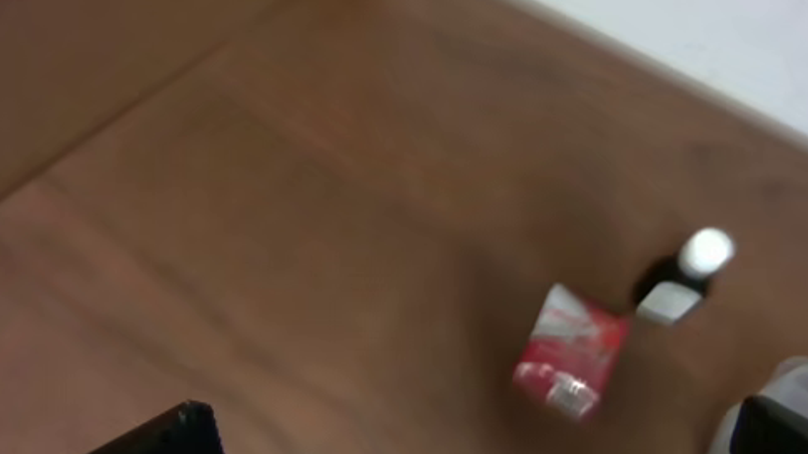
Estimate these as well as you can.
With image x growing to the right, if the target is the red packet at (580, 334) and the gripper is at the white cap at (705, 252), is the error (target x minus gripper x) negative or positive?
negative

In the image, which direction should the white cap at (705, 252) be nudged to increase its distance from the red packet at (580, 334), right or left?
right

